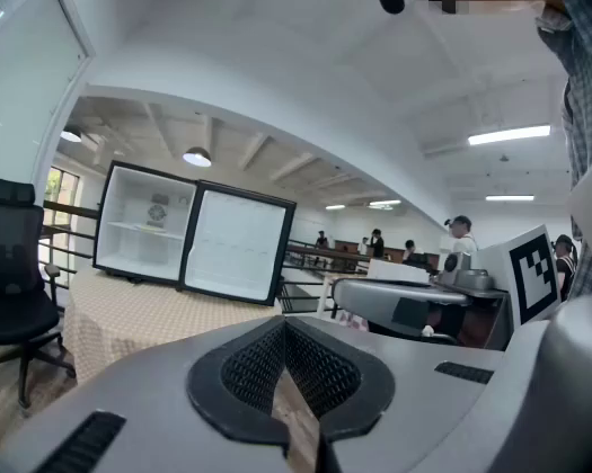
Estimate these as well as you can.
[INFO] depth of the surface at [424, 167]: 10.5 feet.
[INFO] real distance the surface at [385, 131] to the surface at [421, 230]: 11.7 feet.
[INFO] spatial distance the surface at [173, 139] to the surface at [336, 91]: 13.8 feet.
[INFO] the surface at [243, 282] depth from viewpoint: 2.1 feet.
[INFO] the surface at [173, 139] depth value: 11.5 feet.
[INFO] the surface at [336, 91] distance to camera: 6.1 feet.
